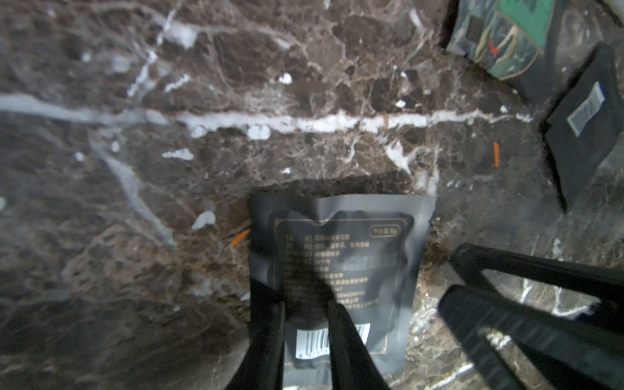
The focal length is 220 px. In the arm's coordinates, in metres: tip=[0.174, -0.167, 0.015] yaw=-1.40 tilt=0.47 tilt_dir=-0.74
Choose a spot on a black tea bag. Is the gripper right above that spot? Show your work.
Black tea bag: pixel (341, 236)
Going straight down, the gripper lands at: (306, 312)
Error right in the picture ≈ 0.016 m
Error up in the picture ≈ 0.031 m
Picture right, in the arm's axes = (cos(yaw), sin(yaw)) = (cos(-1.40), sin(-1.40)) = (0.170, -0.985)
Picture up, in the arm's axes = (-sin(yaw), cos(yaw)) = (0.985, 0.170)
Move = error right × picture right + error up × picture up = 0.016 × (0.170, -0.985) + 0.031 × (0.985, 0.170) = (0.033, -0.010) m
New position = tip + move = (0.174, -0.167) + (0.033, -0.010) = (0.207, -0.177) m
Length of the move = √(0.033² + (-0.010)²) = 0.034 m
Lined up (within 0.02 m)? 0.034 ≥ 0.02, so no
